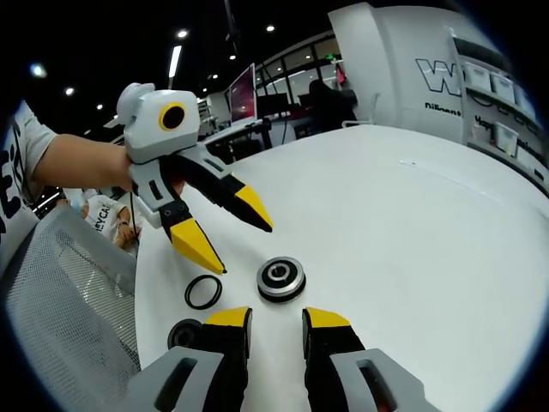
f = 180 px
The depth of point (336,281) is 14.9 centimeters.
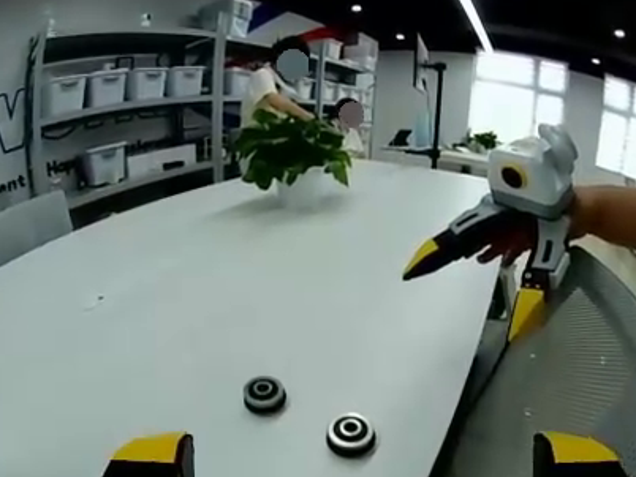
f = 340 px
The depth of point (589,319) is 21.2 centimeters.
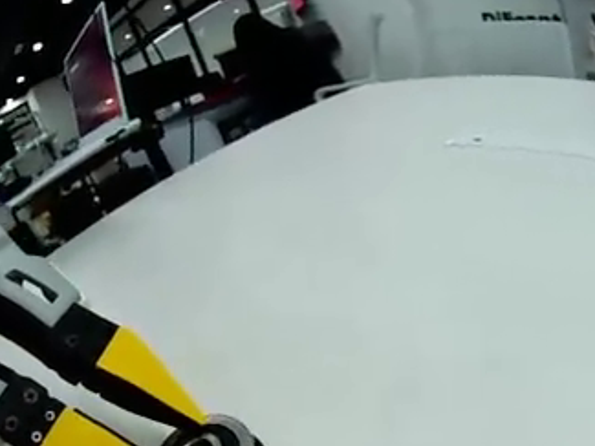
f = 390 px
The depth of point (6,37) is 283.4 centimeters.
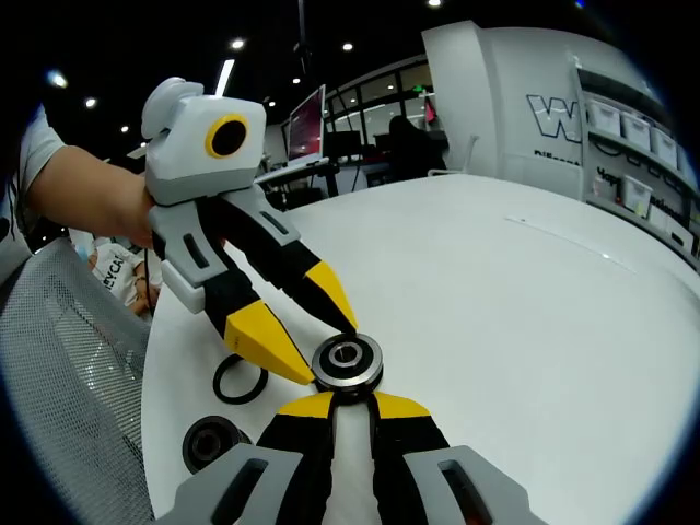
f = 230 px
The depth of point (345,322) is 13.4 centimeters.
